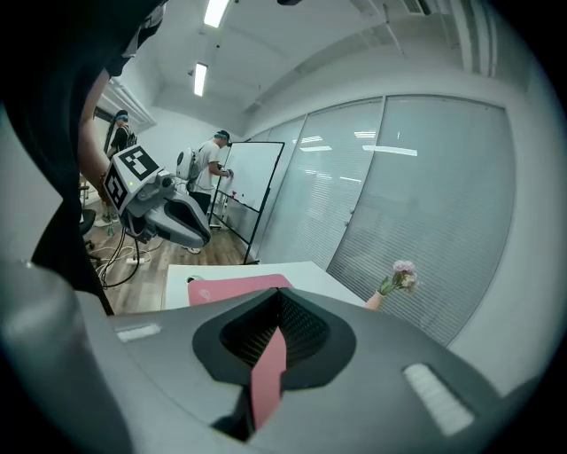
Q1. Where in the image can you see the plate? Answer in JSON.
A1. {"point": null}

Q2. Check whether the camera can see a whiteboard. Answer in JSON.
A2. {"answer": true}

